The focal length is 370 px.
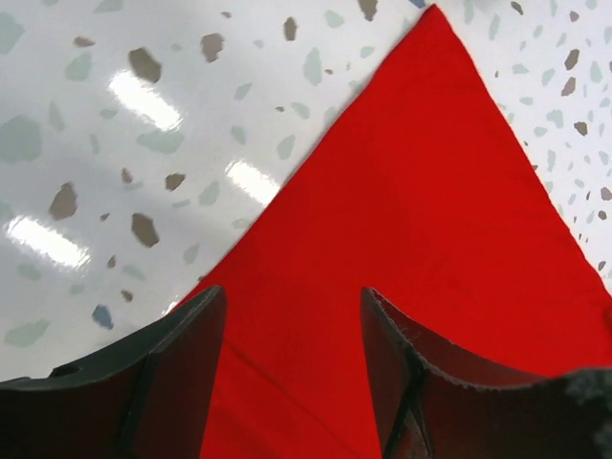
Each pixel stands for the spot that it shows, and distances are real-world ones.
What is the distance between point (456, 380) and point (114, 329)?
0.21 m

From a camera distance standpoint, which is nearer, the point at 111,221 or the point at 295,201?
the point at 111,221

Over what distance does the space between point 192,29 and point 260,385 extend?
0.23 m

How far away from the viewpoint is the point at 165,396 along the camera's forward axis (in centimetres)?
8.5

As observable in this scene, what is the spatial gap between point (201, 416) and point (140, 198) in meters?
0.14

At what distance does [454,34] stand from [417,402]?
276mm

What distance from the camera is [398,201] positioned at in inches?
10.77

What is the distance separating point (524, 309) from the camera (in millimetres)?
341

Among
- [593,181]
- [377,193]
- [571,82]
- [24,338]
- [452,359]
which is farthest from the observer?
[593,181]

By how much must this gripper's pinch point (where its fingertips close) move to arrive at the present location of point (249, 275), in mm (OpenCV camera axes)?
(-33, 4, 94)

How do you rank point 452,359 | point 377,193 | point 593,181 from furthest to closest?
point 593,181, point 377,193, point 452,359

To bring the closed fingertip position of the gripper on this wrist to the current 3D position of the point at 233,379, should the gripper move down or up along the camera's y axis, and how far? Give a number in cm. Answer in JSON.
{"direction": "down", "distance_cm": 7.3}

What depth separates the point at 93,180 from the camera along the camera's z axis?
20.3 centimetres

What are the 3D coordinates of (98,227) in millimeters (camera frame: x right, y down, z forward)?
(-120, -3, 208)

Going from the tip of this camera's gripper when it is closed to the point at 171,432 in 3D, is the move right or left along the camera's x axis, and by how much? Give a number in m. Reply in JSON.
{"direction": "left", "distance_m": 0.025}

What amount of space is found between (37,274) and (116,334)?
53mm

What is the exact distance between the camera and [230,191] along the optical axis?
0.758ft

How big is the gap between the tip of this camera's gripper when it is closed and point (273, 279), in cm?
10.3

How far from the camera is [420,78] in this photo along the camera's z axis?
0.26 meters

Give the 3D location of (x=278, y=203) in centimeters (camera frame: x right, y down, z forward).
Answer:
(-2.2, -1.9, 24.2)

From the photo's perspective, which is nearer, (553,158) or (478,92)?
(478,92)

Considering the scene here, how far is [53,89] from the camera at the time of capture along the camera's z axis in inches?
7.50

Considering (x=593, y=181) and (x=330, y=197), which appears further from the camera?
(x=593, y=181)

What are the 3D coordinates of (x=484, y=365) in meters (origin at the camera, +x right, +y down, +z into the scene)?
(0.034, 0.027, 0.074)

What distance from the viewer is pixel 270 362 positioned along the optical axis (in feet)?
0.84

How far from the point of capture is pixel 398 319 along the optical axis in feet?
0.35

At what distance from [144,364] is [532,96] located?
0.35m
